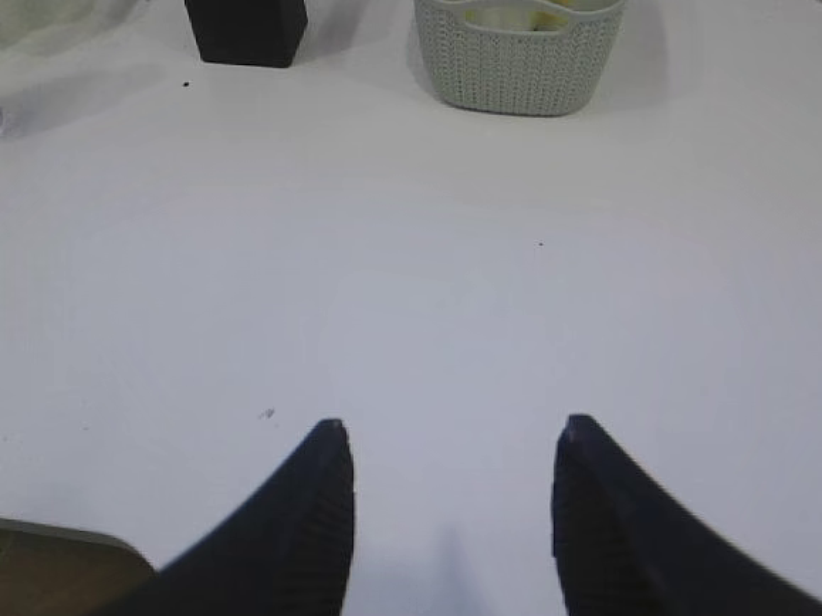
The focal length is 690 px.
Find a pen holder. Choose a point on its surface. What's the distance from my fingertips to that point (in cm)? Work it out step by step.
Where the fingertips would meet: at (450, 437), depth ≈ 12.1 cm
Pen holder: at (244, 17), depth ≈ 53.7 cm
Ahead = object depth - fingertip depth = 53.7 - 12.1 = 41.6 cm
Right of the fingertips ≈ -16.1 cm
Down from the fingertips ≈ -23.5 cm
Distance = sqrt(ahead^2 + right^2 + down^2) = sqrt(41.6^2 + (-16.1)^2 + (-23.5)^2) = 50.4 cm
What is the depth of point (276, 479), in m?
0.094
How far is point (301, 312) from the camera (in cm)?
41.2
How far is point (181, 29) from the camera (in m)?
0.601
